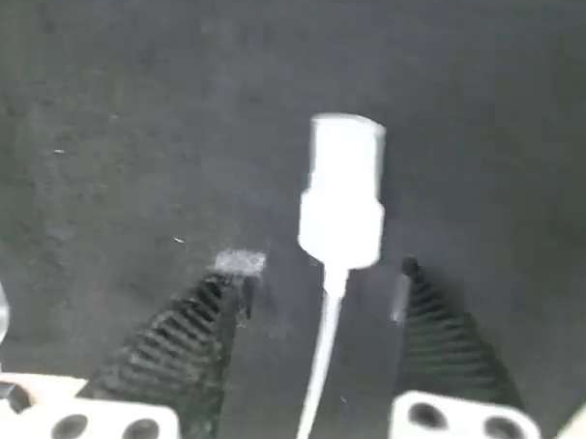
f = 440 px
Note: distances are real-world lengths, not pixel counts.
The Euclidean distance from point (424, 194) to point (446, 148) measures 0.017 meters.
Relative to the camera, point (424, 194) sits at a depth of 0.148 meters.
The camera sees point (386, 132) at a depth of 0.139 meters.
The camera sees point (446, 148) at a depth of 0.141 meters.
The distance between the camera and point (256, 173) comes out to 0.147 meters.
Looking through the camera, point (332, 14) is about 0.125 meters away.
